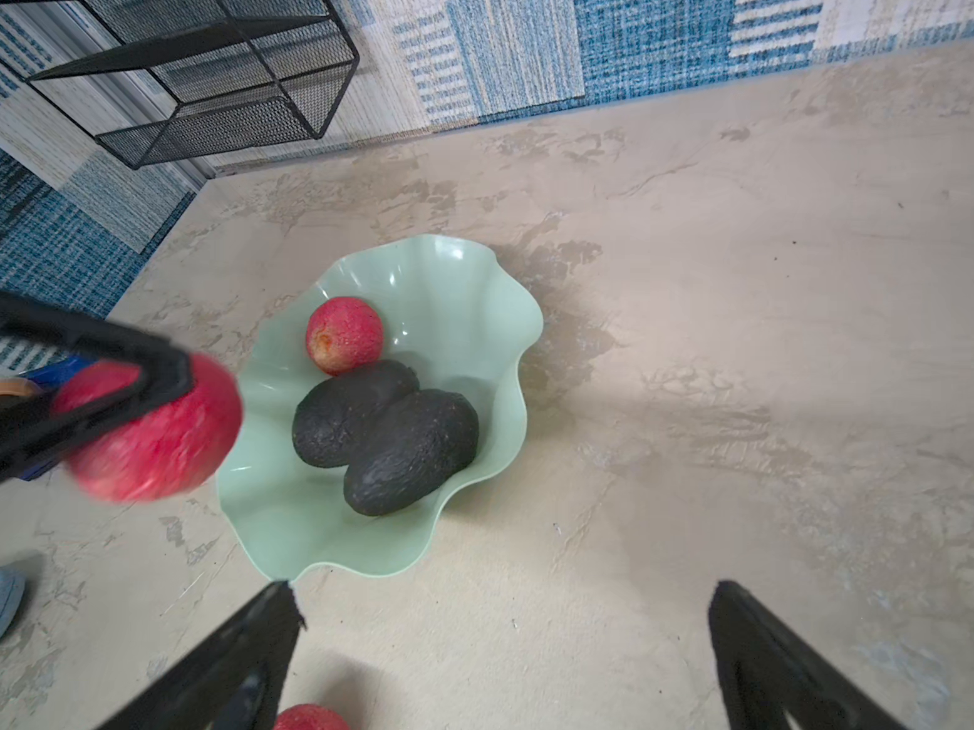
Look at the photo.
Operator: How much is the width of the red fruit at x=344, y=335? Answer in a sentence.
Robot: The real width of the red fruit at x=344, y=335 is roughly 2.1 inches.
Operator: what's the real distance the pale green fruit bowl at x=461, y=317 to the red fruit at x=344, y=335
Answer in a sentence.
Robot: The actual distance between the pale green fruit bowl at x=461, y=317 and the red fruit at x=344, y=335 is close to 3.3 inches.
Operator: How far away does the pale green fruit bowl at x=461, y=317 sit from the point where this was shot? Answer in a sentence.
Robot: The camera is separated from the pale green fruit bowl at x=461, y=317 by 12.5 inches.
